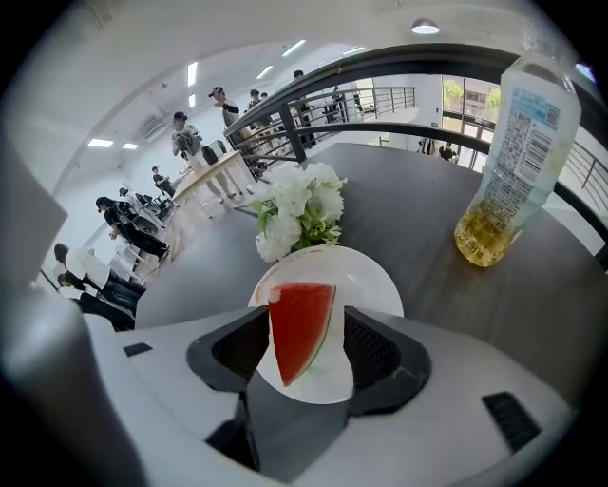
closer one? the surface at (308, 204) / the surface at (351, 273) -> The surface at (351, 273)
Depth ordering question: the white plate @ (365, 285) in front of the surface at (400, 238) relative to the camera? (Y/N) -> Y
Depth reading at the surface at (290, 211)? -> 0.166 meters
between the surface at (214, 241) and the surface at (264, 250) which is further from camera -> The surface at (214, 241)
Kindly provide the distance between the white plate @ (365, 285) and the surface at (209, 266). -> 0.248 meters
